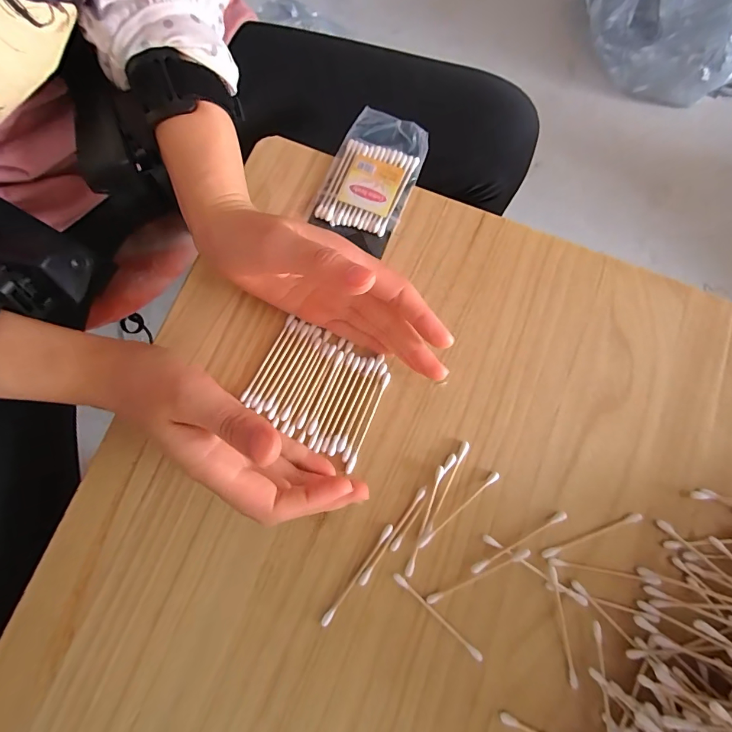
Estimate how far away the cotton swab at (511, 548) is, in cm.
24.8
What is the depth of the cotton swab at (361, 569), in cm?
24.3
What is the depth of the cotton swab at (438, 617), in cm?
23.9
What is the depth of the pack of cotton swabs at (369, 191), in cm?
30.0
